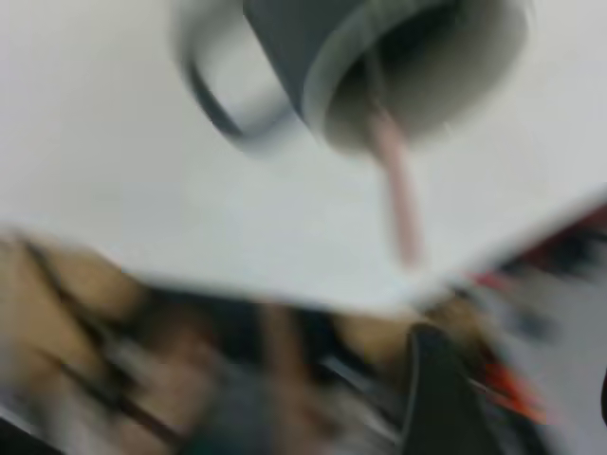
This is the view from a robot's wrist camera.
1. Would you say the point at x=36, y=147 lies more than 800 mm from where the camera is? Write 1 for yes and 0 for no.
0
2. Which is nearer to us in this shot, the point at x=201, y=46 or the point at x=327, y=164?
The point at x=201, y=46
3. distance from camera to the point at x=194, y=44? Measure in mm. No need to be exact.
292 mm
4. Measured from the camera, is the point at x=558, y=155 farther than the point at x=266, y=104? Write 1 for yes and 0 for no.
1
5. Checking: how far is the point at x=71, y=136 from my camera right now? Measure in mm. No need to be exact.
321 mm
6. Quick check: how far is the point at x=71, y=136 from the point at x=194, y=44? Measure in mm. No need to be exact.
89 mm
